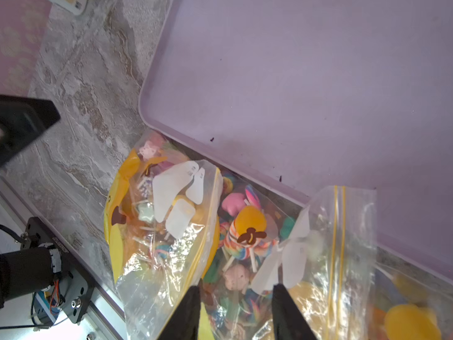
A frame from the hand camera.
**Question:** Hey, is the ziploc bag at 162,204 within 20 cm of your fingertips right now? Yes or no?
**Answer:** yes

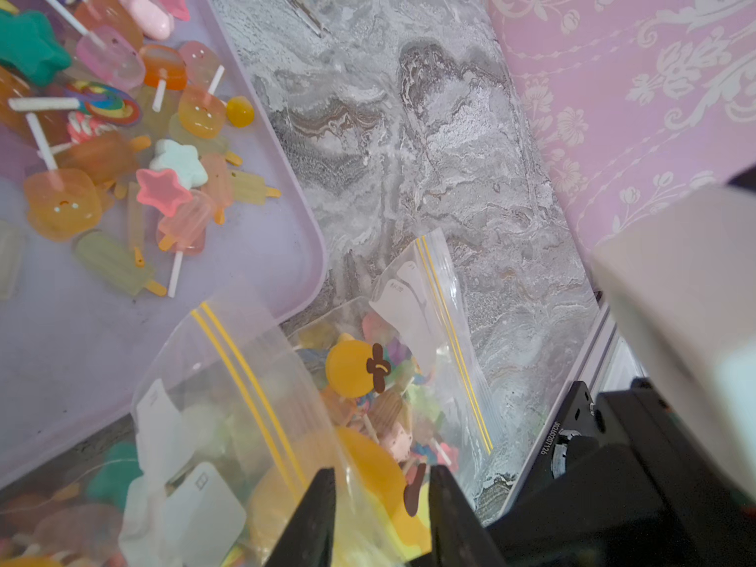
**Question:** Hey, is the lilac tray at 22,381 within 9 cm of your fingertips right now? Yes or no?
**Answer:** no

